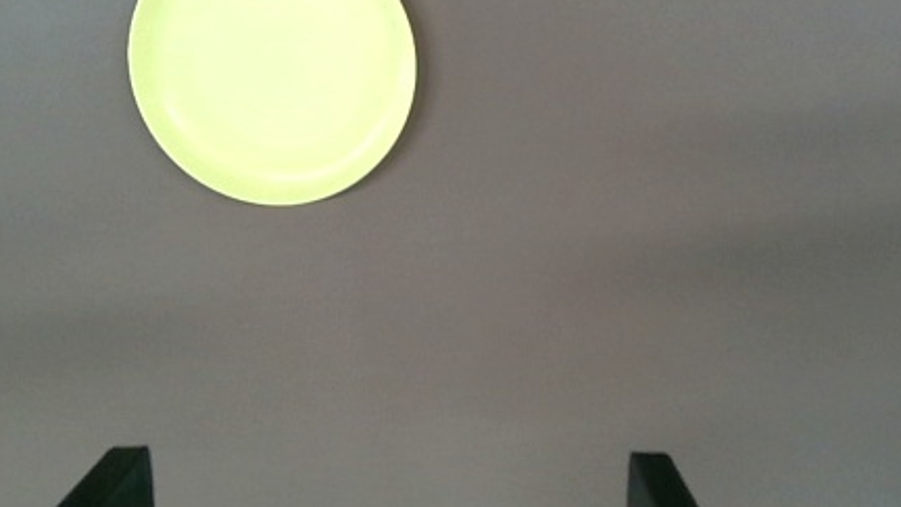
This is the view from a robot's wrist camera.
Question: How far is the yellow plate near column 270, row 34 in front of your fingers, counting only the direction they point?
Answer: 37.9 cm

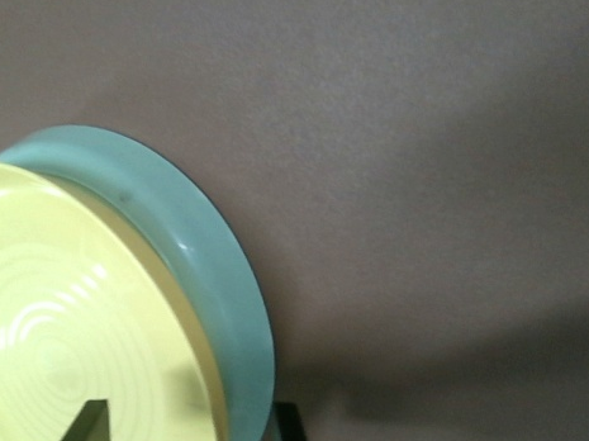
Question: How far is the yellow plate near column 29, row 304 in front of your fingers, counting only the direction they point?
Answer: 5.9 cm

